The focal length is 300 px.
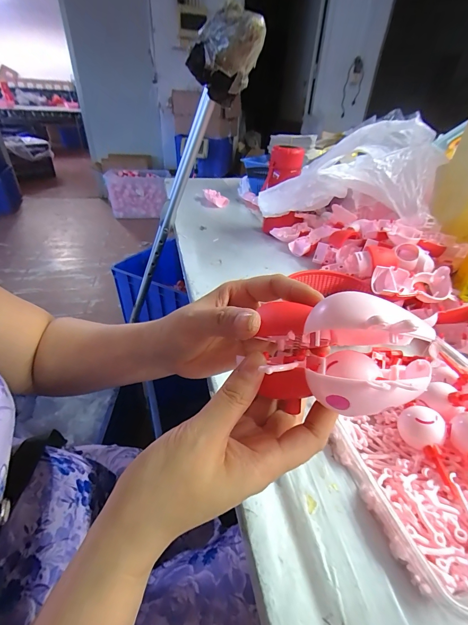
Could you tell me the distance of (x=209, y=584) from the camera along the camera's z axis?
245 millimetres

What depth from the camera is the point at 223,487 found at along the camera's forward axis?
0.499 feet

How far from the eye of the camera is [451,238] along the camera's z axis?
0.47 metres

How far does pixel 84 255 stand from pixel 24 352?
2.34 meters

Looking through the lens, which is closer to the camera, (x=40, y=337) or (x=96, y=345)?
(x=96, y=345)

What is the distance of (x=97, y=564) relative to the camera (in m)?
0.15

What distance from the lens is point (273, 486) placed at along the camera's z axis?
9.30 inches

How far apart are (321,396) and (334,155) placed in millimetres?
588

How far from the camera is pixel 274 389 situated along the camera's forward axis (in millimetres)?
186

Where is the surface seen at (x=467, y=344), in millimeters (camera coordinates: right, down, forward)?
(278, 38, 355)

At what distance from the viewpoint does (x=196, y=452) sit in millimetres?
153

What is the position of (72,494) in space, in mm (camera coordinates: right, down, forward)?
(-177, 200, 327)

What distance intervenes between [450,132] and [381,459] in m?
1.19

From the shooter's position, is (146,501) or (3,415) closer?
(146,501)

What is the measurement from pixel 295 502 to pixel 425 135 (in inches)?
23.29

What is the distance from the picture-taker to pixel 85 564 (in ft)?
0.50

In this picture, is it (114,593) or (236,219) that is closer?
(114,593)

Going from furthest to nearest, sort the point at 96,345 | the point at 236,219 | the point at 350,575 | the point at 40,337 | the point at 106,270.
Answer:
the point at 106,270
the point at 236,219
the point at 40,337
the point at 96,345
the point at 350,575

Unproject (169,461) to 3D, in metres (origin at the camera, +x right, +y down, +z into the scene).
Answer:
(-0.033, 0.076, 0.153)

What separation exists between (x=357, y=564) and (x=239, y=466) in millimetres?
124

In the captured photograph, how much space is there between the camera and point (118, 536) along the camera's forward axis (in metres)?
0.15

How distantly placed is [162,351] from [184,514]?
120 mm

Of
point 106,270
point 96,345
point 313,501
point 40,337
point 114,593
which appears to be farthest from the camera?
point 106,270
